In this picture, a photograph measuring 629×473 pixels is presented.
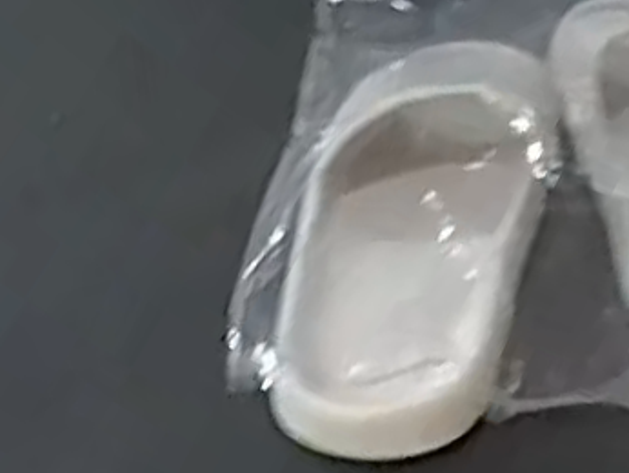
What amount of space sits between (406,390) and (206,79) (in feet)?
0.982

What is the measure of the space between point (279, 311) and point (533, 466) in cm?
12.3

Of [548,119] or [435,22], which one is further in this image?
[435,22]

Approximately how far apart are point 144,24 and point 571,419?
38.2cm

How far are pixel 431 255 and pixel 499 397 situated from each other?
0.087 m

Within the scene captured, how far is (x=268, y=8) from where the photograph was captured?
69.0 centimetres

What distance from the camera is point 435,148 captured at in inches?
23.82

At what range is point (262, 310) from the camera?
49.9 centimetres

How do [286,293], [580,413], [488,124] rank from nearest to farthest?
1. [580,413]
2. [286,293]
3. [488,124]

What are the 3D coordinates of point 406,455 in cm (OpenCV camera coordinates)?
(3.5, 8.4, 46.4)

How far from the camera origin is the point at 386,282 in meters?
0.521

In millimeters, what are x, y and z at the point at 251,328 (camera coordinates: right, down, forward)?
(-25, 37, 489)

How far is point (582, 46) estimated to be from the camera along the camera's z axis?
2.319 feet

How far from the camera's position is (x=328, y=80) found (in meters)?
0.695

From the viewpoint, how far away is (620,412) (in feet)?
1.519

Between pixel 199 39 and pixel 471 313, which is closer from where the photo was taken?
pixel 471 313

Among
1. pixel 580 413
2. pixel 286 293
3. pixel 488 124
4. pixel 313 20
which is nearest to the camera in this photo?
pixel 580 413

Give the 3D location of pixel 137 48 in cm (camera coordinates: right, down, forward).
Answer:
(-10.2, -10.9, 73.7)

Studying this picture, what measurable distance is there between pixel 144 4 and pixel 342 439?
1.136 ft

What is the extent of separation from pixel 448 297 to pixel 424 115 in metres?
0.112

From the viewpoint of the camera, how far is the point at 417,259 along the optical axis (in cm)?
53.4

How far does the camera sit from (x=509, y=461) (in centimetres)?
45.7
